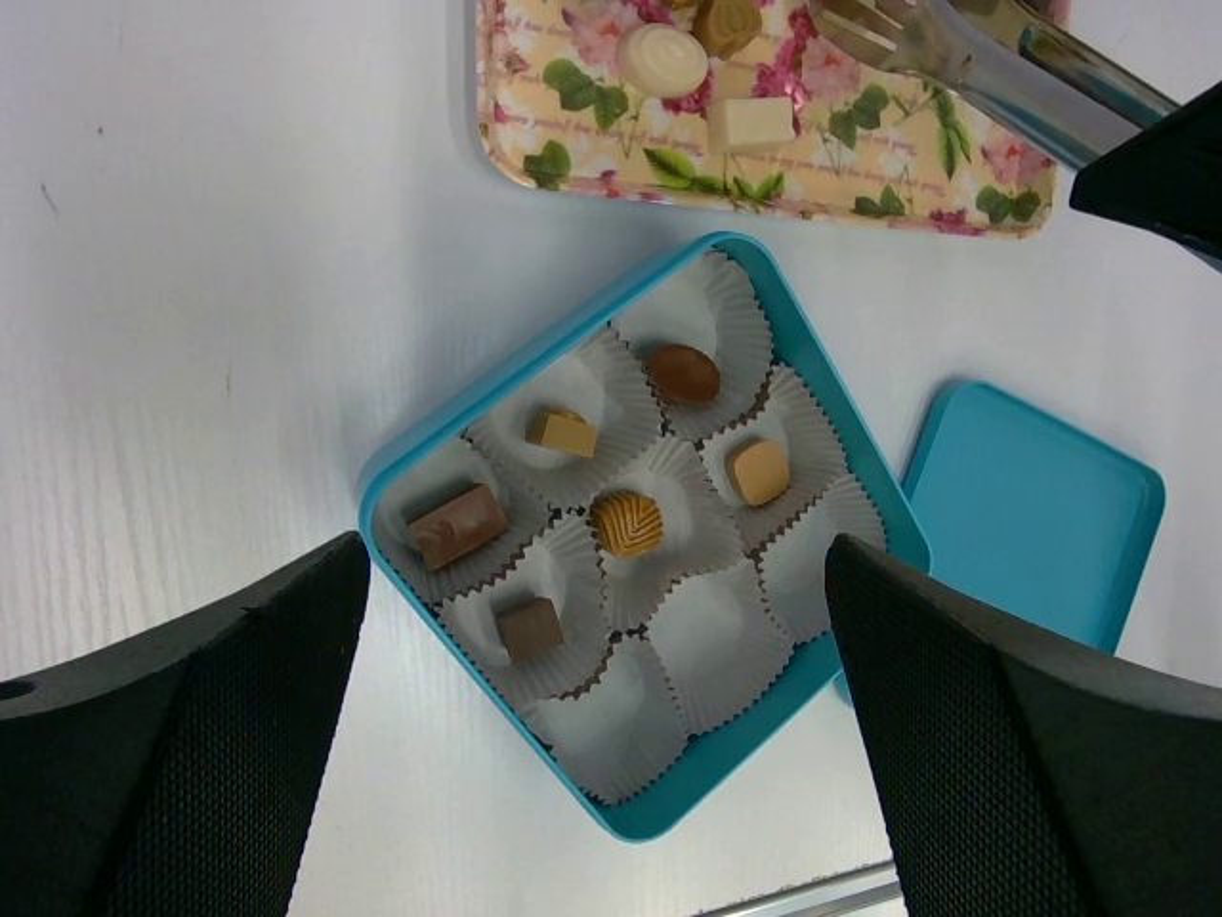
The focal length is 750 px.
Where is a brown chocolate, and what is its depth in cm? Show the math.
Location: (461, 526)
Edges: (419, 549), (499, 504)
Size in pixels = √((499 − 419)² + (549 − 504)²) = 92 px
True size ≈ 3.5 cm
Distance = focal length × true size / size in pixels = 750 × 3.5 / 92 = 28.5 cm
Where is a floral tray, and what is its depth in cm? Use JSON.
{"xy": [888, 151], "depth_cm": 35.7}
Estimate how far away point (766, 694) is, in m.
0.335
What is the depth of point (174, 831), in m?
0.083
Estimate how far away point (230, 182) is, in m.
0.268
